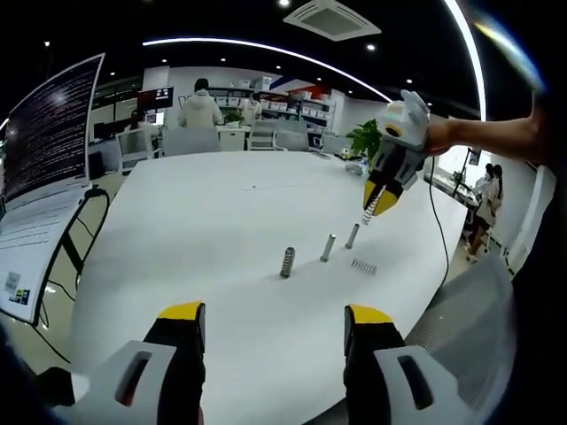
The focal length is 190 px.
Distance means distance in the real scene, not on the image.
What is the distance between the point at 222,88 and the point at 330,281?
6055 millimetres

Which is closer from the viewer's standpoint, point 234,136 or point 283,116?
point 234,136

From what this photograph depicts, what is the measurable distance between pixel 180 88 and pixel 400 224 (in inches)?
248.47

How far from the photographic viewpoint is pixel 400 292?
0.939ft

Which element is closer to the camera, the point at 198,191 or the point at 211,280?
the point at 211,280

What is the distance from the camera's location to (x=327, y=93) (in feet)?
18.151

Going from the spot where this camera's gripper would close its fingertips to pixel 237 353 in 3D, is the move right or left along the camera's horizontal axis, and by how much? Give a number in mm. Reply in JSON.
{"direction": "left", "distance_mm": 53}

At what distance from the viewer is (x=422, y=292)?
28.4 centimetres

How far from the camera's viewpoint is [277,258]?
1.124 ft

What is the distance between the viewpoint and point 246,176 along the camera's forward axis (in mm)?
709

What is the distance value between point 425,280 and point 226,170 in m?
0.796

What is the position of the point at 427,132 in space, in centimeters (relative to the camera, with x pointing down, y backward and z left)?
(-13.2, -18.9, -22.2)

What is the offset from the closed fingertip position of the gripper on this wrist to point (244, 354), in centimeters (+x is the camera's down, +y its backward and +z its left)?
(10.4, -6.7, 4.6)

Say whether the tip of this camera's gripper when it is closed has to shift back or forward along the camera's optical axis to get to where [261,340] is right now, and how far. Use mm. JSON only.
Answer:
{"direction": "forward", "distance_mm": 88}

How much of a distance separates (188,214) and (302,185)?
43.2 centimetres

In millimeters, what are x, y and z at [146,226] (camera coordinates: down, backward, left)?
(12, -363, 312)

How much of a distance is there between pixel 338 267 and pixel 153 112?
359.2cm

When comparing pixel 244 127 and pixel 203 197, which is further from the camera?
pixel 244 127

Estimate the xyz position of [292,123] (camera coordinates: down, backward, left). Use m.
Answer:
(-1.292, -2.238, -0.185)

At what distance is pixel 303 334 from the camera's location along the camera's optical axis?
217mm

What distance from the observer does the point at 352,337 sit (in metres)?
0.072

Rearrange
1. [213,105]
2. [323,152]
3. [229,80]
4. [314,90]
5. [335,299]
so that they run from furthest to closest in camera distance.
[314,90]
[229,80]
[213,105]
[323,152]
[335,299]

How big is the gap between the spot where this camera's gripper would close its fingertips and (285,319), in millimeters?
143

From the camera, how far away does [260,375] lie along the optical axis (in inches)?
6.32

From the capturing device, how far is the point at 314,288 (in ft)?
0.952

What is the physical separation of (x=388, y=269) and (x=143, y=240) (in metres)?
0.524

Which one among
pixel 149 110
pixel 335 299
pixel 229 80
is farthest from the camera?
pixel 229 80
